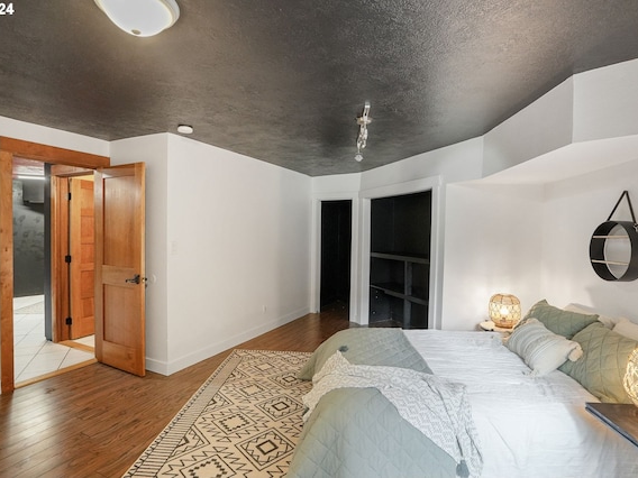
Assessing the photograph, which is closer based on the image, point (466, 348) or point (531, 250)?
point (466, 348)

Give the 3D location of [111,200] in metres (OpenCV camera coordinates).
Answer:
(-2.20, -0.41, 3.38)

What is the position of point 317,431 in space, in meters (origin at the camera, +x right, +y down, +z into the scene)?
(-0.01, 0.97, 1.60)

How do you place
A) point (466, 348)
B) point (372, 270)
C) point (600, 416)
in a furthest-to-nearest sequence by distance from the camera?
point (372, 270) → point (466, 348) → point (600, 416)

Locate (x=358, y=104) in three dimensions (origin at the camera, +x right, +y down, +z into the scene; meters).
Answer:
(0.30, -0.99, 2.33)

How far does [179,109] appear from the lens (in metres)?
2.54

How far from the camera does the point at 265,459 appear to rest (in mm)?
2012

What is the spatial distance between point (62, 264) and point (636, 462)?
5626 mm

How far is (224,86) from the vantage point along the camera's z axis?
82.9 inches

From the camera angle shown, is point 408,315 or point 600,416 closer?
point 600,416

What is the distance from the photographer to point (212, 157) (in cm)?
367

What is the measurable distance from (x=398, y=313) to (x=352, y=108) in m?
3.71

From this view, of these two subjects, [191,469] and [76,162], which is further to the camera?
[76,162]

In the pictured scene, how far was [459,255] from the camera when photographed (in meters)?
3.46

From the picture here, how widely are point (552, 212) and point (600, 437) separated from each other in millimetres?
2314

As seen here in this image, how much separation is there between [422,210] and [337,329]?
220 cm

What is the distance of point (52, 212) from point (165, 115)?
264 cm

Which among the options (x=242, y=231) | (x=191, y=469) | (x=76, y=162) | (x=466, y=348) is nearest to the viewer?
(x=191, y=469)

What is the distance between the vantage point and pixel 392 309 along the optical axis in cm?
531

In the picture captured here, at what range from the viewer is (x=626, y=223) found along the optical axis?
2270mm

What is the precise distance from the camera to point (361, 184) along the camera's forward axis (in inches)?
198

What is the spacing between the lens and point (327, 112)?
2503mm

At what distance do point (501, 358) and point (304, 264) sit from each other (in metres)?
3.53
